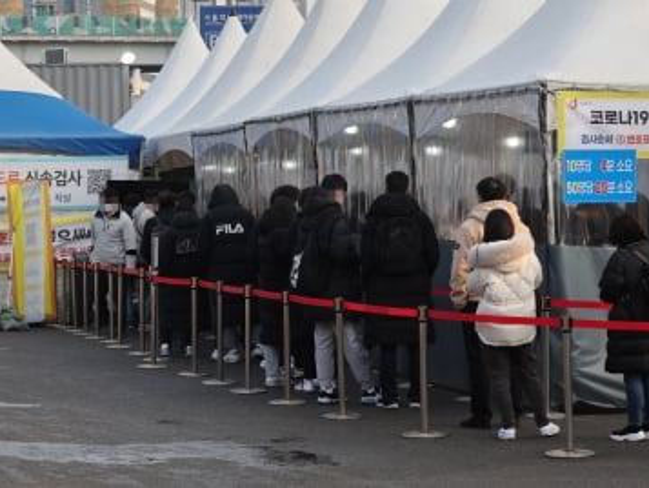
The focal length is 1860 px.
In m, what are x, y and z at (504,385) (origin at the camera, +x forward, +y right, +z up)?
(12.01, 1.16, -0.91)

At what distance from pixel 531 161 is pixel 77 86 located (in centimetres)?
3061

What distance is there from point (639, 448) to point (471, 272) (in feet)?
5.35

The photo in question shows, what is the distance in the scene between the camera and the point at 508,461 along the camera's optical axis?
1111 cm

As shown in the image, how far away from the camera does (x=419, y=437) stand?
1229 cm

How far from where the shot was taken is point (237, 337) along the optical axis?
18.7m

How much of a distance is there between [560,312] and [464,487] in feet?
12.3

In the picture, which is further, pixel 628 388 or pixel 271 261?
pixel 271 261

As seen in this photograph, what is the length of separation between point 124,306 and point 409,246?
1031 cm

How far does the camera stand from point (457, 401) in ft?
47.7

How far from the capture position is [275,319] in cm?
1547

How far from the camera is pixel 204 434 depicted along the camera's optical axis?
495 inches

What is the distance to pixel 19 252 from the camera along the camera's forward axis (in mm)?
24692

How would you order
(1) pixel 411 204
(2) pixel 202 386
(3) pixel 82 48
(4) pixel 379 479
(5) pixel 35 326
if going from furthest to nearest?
(3) pixel 82 48 → (5) pixel 35 326 → (2) pixel 202 386 → (1) pixel 411 204 → (4) pixel 379 479

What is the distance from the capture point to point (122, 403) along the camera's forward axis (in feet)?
48.2

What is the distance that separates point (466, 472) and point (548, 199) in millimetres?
3379

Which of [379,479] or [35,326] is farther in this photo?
[35,326]

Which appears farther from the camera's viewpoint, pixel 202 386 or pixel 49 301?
pixel 49 301

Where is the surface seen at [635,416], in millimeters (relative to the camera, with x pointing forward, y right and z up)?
(11914, 1997, -1103)

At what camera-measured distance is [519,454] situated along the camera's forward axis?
11.4m

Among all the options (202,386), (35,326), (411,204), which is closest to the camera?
(411,204)

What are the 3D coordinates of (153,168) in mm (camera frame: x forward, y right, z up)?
(28503, -2617, 1156)

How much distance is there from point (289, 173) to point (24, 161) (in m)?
6.07
